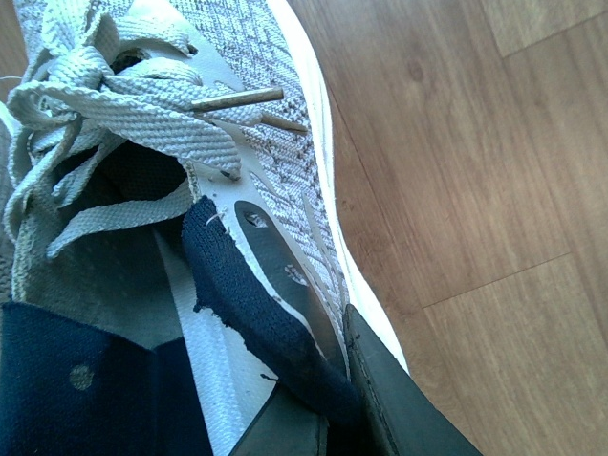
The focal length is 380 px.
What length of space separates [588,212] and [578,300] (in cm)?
6.2

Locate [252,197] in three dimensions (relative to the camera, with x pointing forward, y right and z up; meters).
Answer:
(0.087, -0.012, 0.007)

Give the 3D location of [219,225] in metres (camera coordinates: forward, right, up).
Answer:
(0.073, -0.016, 0.001)

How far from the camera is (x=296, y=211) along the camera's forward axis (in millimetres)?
105

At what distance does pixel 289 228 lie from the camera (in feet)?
0.311

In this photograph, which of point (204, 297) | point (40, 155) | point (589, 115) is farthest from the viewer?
point (589, 115)

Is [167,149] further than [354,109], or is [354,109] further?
[354,109]

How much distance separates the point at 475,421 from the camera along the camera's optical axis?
0.280 metres

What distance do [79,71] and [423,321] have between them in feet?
0.839

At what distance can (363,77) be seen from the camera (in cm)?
25.6

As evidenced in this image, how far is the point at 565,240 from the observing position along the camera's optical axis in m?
0.259

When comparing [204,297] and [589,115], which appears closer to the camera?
[204,297]

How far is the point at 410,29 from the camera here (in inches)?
9.90

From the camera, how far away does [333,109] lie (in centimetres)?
26.0

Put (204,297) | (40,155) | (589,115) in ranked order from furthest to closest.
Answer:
(589,115), (40,155), (204,297)

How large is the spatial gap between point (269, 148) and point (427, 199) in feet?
0.595

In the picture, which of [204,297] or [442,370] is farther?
[442,370]

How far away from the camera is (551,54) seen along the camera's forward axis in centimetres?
24.7

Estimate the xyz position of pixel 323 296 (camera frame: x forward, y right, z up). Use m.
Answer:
(0.082, 0.004, -0.015)

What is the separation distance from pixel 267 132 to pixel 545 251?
237 millimetres

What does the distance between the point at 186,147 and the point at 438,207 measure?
8.65 inches

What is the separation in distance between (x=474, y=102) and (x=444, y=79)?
26 mm

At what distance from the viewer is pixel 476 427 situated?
0.919ft
